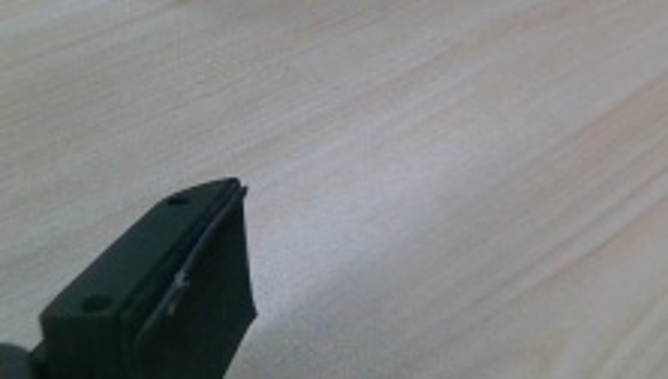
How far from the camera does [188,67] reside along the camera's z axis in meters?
0.16

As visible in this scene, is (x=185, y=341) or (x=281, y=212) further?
(x=281, y=212)

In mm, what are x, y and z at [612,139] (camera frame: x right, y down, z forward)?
(76, -13, 169)

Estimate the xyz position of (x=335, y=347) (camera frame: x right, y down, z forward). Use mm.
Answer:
(1, 32, 136)

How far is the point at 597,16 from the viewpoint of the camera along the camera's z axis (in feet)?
0.62

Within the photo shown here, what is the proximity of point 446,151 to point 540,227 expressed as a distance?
29 millimetres

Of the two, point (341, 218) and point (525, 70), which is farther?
point (525, 70)

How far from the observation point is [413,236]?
14.9 cm

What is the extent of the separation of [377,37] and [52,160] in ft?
0.27

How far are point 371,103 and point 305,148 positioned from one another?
0.02 m

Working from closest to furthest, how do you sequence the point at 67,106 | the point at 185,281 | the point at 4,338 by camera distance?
the point at 185,281
the point at 4,338
the point at 67,106

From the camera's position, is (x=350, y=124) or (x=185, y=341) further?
(x=350, y=124)

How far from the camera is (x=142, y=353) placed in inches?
2.76

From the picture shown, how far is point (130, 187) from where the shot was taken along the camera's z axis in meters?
0.15

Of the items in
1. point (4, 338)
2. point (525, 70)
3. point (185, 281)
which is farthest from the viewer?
point (525, 70)

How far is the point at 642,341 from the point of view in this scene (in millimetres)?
144

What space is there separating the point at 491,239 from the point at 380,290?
30 mm

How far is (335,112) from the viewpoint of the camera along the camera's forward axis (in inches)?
6.37

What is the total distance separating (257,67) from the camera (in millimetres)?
165

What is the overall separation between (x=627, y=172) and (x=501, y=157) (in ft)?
0.12

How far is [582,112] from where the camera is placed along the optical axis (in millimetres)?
172

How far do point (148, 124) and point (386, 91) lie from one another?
5.7 centimetres

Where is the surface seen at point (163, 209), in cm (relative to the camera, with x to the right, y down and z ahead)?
(-2.2, 0.3, 9.1)
